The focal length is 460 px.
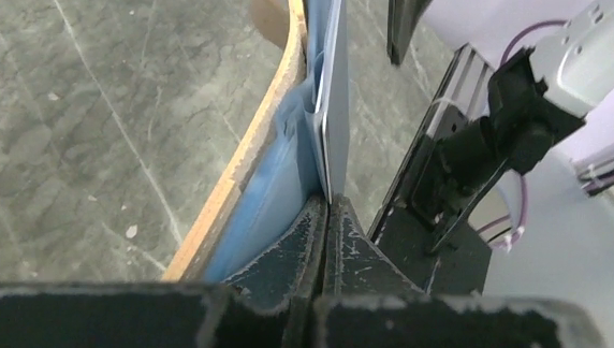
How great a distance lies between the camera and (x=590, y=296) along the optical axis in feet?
1.82

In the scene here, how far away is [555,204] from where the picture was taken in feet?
2.02

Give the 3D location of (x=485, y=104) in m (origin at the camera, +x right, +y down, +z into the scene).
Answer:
(0.251, -0.097, 0.626)

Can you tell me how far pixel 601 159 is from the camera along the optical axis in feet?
2.24

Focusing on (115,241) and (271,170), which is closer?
(271,170)

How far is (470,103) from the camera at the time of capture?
609 millimetres

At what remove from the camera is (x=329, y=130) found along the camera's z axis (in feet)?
0.42

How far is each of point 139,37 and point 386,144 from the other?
9.54 inches

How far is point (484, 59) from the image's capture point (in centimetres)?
70.2

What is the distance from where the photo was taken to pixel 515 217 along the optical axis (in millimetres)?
528

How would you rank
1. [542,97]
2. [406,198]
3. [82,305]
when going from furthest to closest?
[406,198] → [542,97] → [82,305]

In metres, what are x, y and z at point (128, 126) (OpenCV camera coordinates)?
(-0.114, -0.031, 0.308)

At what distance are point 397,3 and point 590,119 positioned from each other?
647mm

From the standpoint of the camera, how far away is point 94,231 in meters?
0.27

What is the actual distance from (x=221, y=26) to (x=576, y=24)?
29.6cm

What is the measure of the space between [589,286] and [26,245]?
1.983 ft

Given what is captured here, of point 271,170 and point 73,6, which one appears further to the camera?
point 73,6

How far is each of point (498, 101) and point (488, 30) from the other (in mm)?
320

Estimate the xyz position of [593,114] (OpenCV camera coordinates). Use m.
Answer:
(0.440, -0.091, 0.667)

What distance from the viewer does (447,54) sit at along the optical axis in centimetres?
64.0

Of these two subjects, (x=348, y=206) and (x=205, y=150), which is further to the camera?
(x=205, y=150)

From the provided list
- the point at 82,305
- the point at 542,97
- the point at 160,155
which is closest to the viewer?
the point at 82,305
